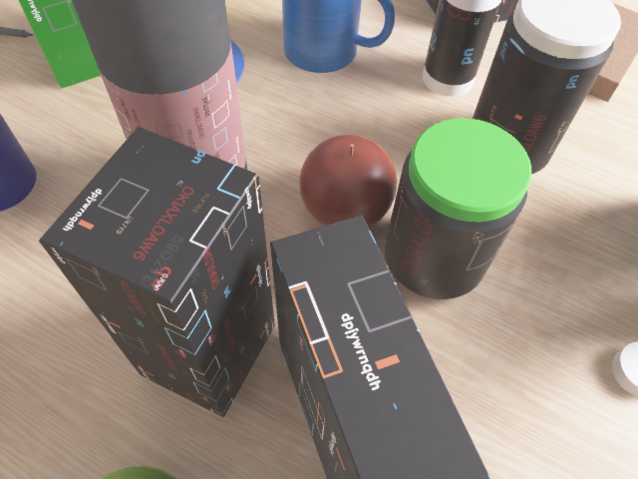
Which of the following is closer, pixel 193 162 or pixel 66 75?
pixel 193 162

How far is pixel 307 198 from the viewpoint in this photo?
1.472 feet

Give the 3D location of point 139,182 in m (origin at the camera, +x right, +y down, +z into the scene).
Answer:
(-0.087, -0.028, 0.274)

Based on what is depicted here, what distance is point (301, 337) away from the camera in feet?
0.96

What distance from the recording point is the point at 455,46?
0.52 m

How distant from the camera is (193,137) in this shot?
39.0 cm

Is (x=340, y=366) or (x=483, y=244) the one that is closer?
(x=340, y=366)

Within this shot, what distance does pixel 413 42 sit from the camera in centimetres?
61.6

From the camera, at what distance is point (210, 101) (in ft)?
1.23

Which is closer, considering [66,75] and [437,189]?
[437,189]

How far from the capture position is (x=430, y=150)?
0.37 metres

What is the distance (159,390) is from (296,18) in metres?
0.36

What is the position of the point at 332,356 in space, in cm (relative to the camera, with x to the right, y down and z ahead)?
(0.6, 5.6, 27.2)

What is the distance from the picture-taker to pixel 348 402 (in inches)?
10.25

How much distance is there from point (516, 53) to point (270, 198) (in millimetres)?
230

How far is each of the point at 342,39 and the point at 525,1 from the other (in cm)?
19.3

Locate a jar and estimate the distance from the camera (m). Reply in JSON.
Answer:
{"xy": [546, 70], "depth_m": 0.414}

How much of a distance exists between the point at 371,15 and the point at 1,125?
1.304 feet
